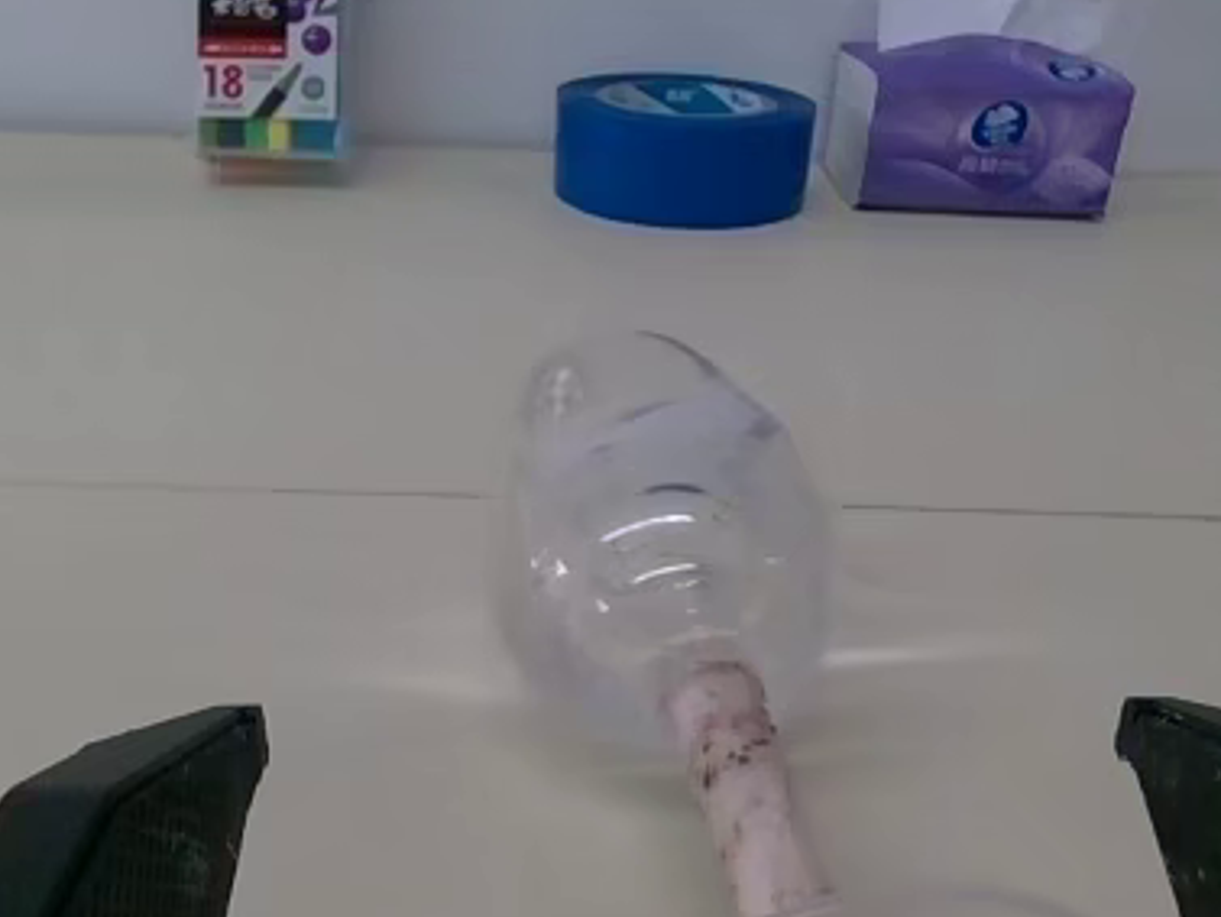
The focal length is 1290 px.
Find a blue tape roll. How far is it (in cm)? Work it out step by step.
Pixel: (623, 153)
Edge pixels: (558, 152), (811, 152)
Span in pixels = 811 − 558 = 253 px
Real span ≈ 11.5 cm
Depth = focal length × real span ÷ span in pixels = 1290 × 11.5 ÷ 253 = 58.6 cm
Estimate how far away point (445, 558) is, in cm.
31.5
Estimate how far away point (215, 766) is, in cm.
9.4
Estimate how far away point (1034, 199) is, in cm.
60.6
